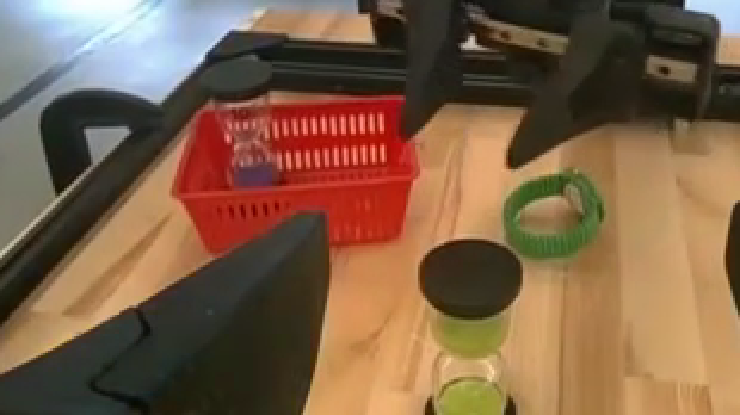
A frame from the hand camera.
How wide is the top cap seen at [471, 265], so I know how far to open the claw? Measure in inches. Answer: about 1.7 inches
depth of the top cap seen at [471, 265]
Measure in inches. Answer: about 13.8 inches
